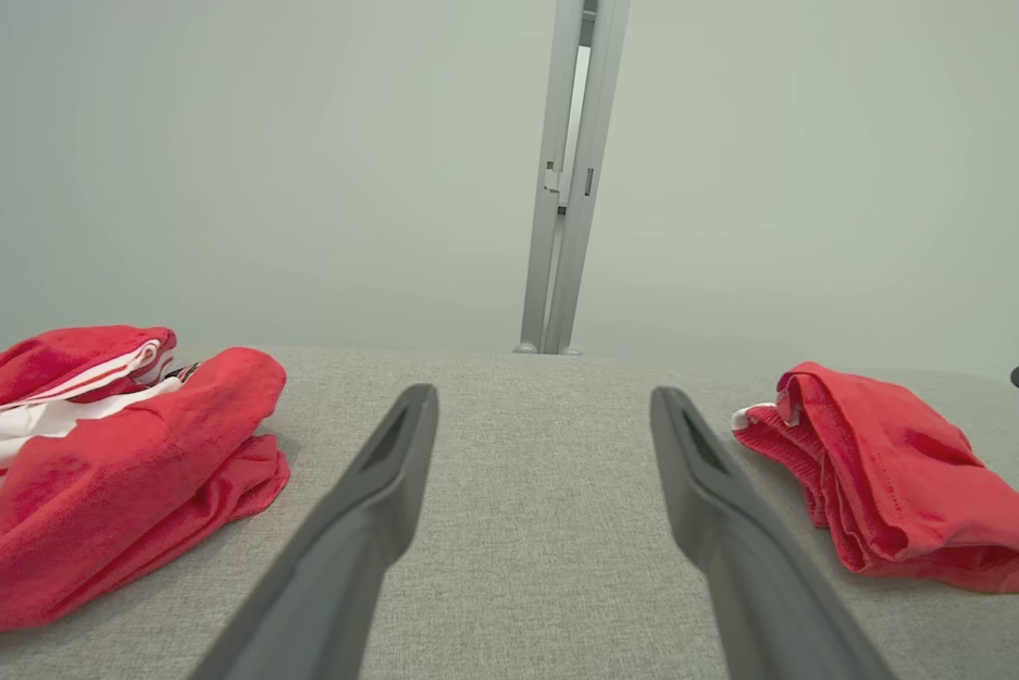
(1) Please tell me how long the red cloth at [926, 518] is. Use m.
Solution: 0.161
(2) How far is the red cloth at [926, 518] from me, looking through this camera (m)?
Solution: 0.257
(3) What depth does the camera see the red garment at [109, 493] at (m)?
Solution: 0.199
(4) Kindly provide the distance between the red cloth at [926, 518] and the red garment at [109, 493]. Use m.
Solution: 0.362
